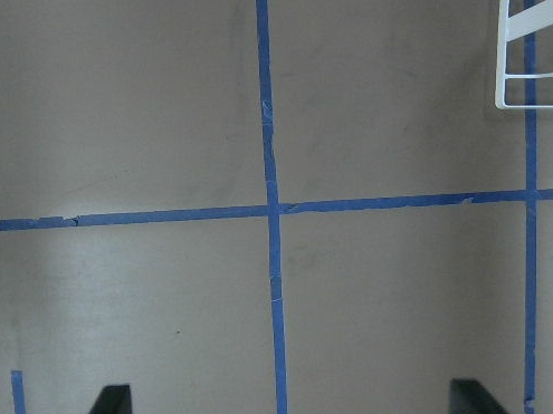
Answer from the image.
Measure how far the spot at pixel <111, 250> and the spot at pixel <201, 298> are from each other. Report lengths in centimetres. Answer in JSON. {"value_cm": 9.4}
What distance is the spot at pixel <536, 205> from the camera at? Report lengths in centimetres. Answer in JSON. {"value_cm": 49.2}
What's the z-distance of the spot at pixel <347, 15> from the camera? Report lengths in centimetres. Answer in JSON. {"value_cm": 46.2}
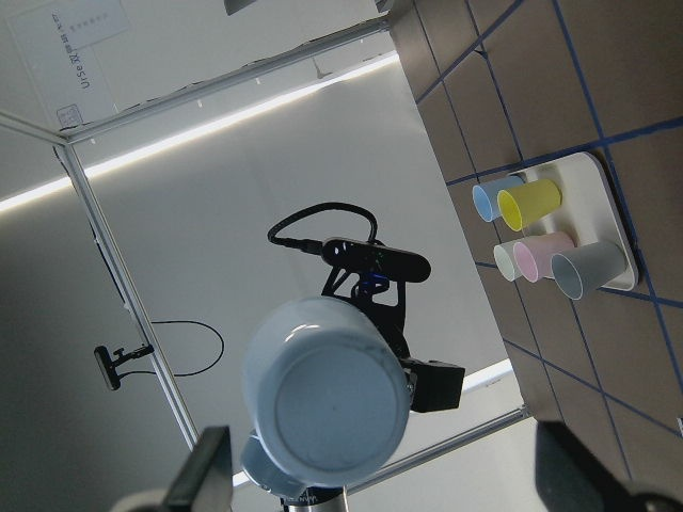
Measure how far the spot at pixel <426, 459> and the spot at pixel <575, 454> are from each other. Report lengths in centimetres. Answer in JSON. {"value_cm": 144.6}
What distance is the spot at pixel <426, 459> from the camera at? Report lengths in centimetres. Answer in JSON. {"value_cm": 145.0}
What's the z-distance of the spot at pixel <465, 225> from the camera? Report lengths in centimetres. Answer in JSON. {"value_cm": 136.2}
